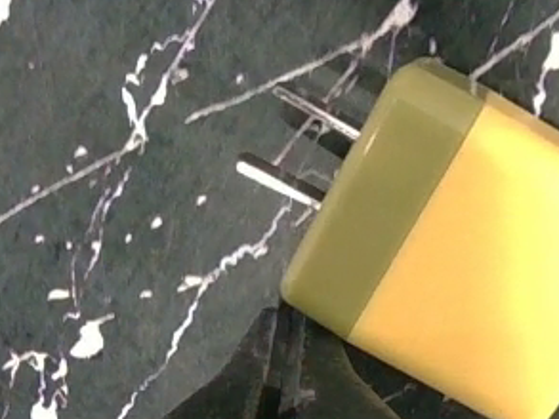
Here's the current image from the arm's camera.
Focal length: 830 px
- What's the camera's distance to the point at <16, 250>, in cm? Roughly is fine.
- about 17 cm
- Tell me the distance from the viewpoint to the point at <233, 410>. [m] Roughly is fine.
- about 0.09 m
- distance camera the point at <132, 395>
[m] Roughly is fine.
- about 0.17 m
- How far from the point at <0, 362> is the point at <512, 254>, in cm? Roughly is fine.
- about 11 cm
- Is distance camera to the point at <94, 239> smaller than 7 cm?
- no
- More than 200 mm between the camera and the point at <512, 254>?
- no
